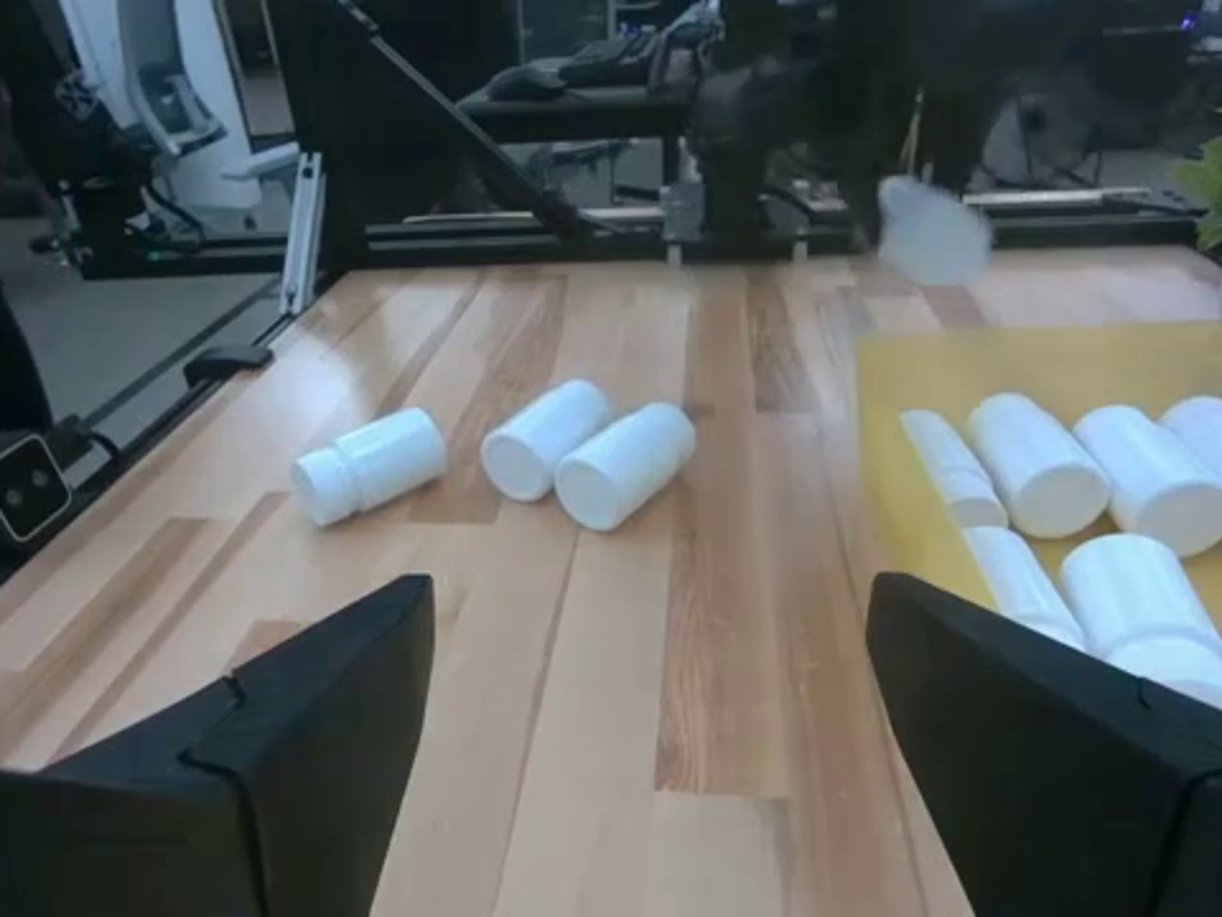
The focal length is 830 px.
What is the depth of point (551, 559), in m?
0.38
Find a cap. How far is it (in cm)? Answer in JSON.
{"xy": [327, 485], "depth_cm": 39.5}
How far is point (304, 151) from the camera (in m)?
0.73
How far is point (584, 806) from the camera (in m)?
0.27
